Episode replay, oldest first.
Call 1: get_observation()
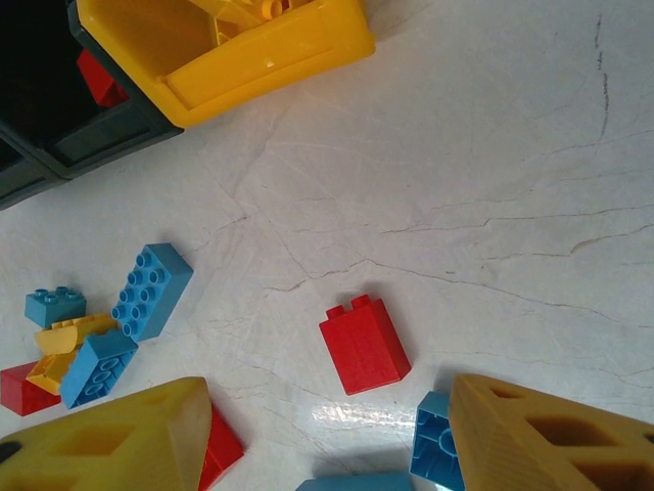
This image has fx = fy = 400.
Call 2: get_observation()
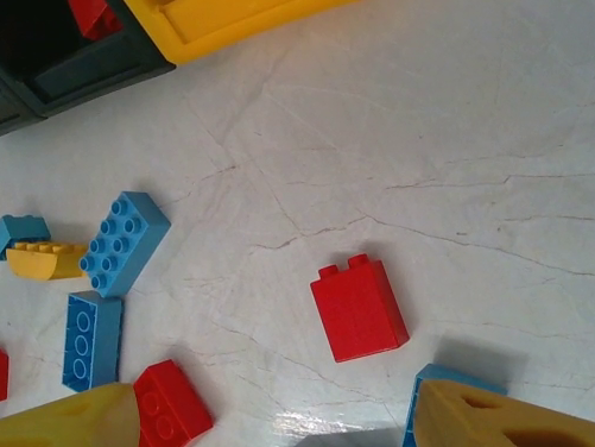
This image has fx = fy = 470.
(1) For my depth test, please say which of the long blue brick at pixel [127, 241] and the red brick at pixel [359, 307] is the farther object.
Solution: The long blue brick
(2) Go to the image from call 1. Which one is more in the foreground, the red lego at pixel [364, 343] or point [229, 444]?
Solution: The red lego at pixel [364, 343]
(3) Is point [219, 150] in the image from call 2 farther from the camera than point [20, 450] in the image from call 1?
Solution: Yes
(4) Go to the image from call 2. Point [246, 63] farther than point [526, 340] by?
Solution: 2.7 inches
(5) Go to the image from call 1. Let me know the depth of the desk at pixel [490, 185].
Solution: 6.9 inches
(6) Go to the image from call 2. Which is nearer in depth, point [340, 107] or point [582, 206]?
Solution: Point [582, 206]
